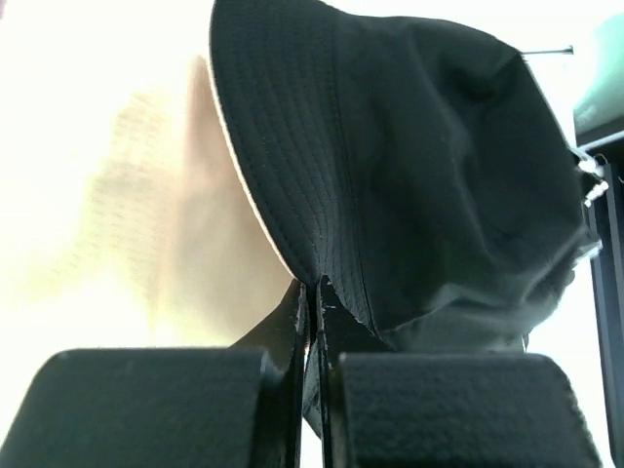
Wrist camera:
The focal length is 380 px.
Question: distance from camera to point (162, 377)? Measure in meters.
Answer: 0.034 m

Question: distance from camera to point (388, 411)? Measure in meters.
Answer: 0.032 m

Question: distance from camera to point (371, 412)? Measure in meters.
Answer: 0.032 m

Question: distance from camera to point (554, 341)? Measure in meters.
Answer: 0.903 m

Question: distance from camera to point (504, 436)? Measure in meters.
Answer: 0.031 m

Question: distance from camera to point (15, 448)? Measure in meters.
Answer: 0.031 m

